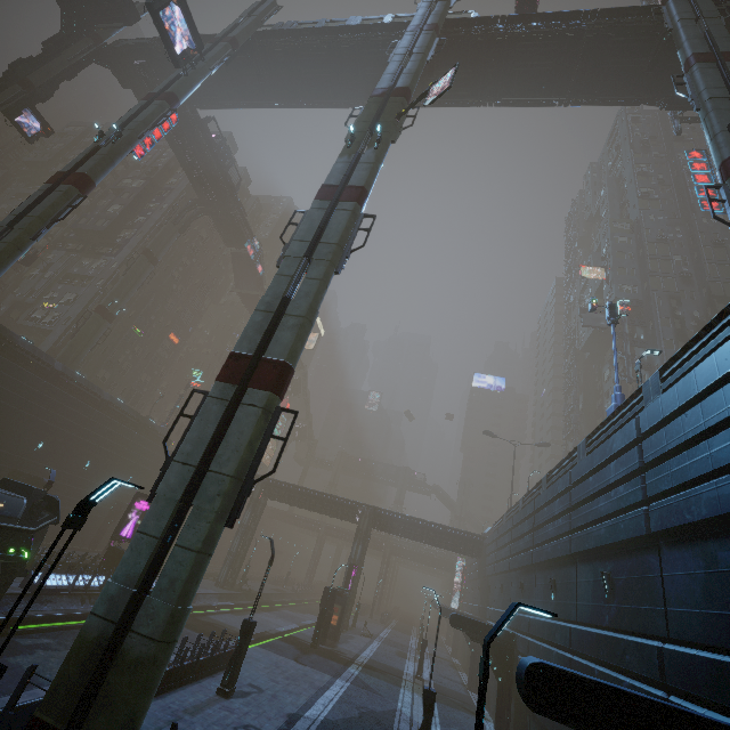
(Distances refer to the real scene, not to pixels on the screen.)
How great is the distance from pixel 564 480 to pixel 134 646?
17.0 metres

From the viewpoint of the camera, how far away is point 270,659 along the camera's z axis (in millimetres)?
20500

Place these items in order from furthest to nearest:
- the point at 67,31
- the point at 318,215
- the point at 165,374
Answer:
the point at 165,374, the point at 67,31, the point at 318,215

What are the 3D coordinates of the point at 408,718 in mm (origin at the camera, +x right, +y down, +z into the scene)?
(2215, 17802, 18406)

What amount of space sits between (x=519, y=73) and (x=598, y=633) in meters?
35.7

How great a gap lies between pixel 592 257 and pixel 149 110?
59.0m

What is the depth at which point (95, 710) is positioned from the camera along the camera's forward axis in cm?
733

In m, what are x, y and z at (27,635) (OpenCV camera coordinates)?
(-15.44, 12.41, 16.72)

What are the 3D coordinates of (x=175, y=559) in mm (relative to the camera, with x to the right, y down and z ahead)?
(-4520, 4629, 8688)

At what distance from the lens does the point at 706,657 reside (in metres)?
7.15

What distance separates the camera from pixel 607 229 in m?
52.0

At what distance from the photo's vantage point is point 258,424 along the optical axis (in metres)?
10.3

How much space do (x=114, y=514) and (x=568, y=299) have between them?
76.5 metres

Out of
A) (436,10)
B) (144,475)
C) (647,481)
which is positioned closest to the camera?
(647,481)

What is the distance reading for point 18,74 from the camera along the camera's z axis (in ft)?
94.3

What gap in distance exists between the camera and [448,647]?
2067 inches

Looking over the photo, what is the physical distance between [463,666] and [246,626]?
35351 mm

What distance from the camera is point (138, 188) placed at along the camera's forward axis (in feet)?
174

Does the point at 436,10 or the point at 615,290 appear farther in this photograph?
the point at 615,290

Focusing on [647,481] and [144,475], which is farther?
[144,475]

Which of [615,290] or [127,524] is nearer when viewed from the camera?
[127,524]

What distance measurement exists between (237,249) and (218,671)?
5243 centimetres

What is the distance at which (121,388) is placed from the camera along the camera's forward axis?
50875mm
